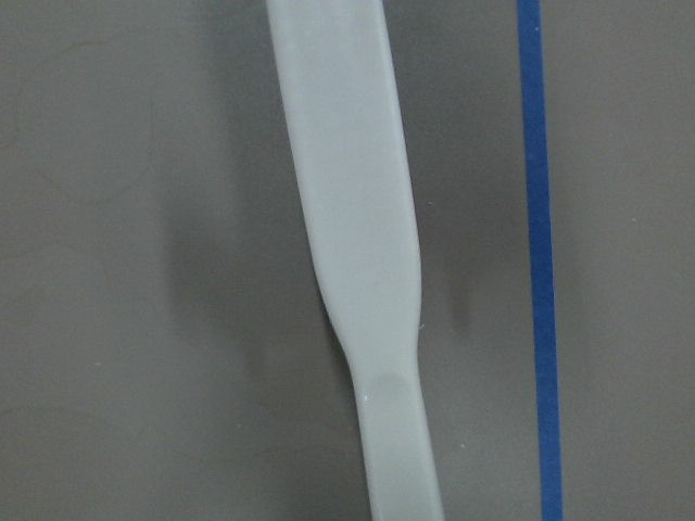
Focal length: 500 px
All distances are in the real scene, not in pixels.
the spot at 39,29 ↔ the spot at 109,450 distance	18.5 cm
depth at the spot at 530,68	21.4 cm
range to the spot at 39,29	20.9 cm
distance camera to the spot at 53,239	21.7 cm
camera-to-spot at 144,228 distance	21.7 cm
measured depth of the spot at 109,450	22.5 cm
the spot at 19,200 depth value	21.5 cm
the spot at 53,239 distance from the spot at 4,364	6.0 cm
